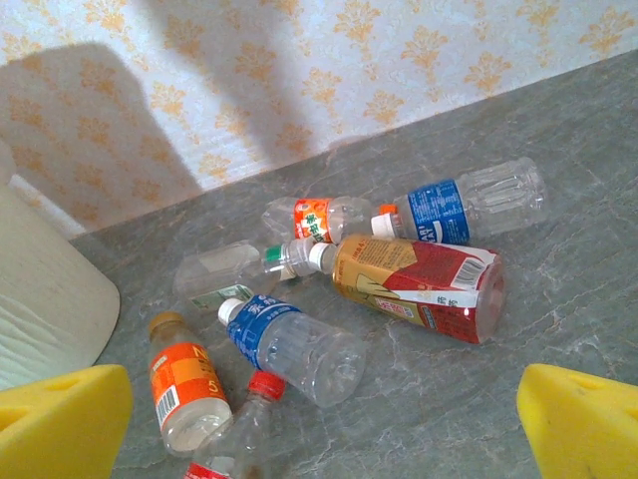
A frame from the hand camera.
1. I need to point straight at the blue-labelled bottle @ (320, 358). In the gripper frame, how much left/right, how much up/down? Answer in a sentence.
To line the gripper up with the blue-labelled bottle @ (320, 358) in its own frame, it should move 0.1 in to the left and 5.6 in down.
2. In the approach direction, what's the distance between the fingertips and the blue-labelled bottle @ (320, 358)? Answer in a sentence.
Along the gripper's pointing direction, the blue-labelled bottle @ (320, 358) lies ahead of the fingertips by 6.3 in.
